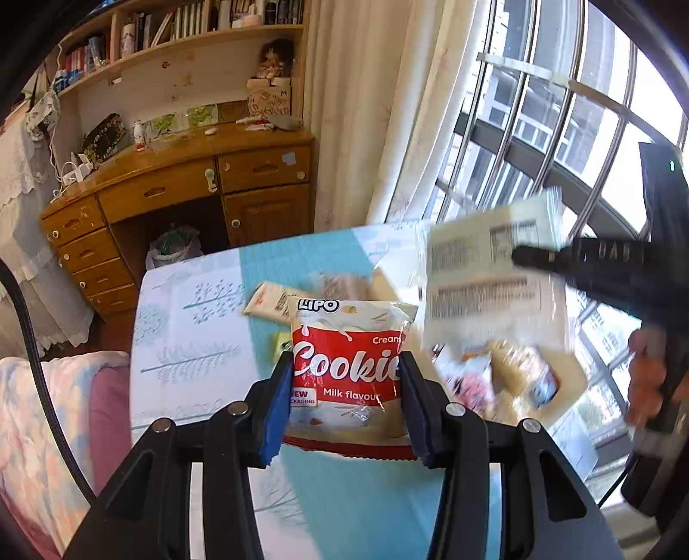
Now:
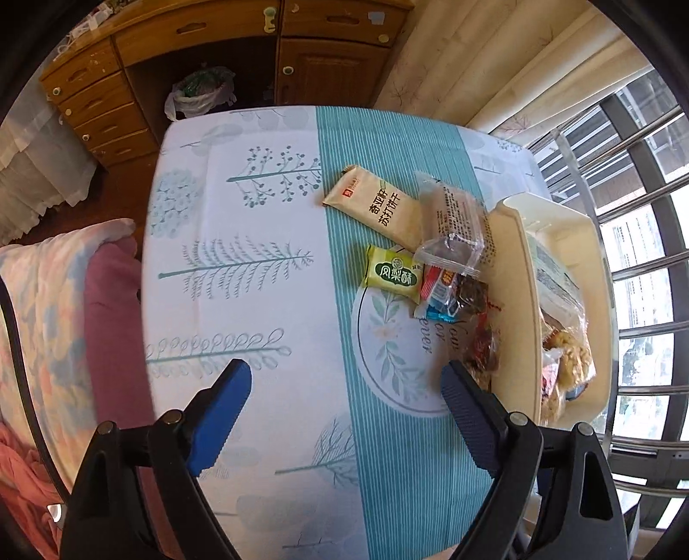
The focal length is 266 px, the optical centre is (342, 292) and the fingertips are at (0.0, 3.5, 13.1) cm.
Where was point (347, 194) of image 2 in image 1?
[259, 302]
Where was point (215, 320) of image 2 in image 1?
[177, 397]
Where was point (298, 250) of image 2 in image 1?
[230, 345]
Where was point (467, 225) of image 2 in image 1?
[344, 295]
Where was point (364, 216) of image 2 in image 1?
[272, 314]
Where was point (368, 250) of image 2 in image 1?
[276, 336]
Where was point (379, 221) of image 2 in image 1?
[283, 315]
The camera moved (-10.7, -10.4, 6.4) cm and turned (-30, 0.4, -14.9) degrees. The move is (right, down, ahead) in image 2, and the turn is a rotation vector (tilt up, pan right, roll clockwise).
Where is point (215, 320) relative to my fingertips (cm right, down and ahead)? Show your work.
Same point in image 1: (177, 397)
Lens distortion: too large to triangulate
Estimated depth: about 23.3 cm
Right of the camera: about -12.1 cm
Down from the camera: about 2.7 cm
Offset = (right, down, depth) - fingertips = (-12.1, 2.7, 23.3) - (0.0, 3.5, 13.1) = (-12.1, -0.8, 10.2) cm
Between the fingers? no
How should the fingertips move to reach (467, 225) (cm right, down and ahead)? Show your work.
Same point in image 1: (344, 295)
Lens distortion: too large to triangulate
Estimated depth: about 24.7 cm
Right of the camera: about 13.0 cm
Down from the camera: about -6.9 cm
Offset = (right, down, depth) - fingertips = (13.0, -6.9, 24.7) - (0.0, 3.5, 13.1) = (13.0, -10.4, 11.6) cm
Between the fingers? no
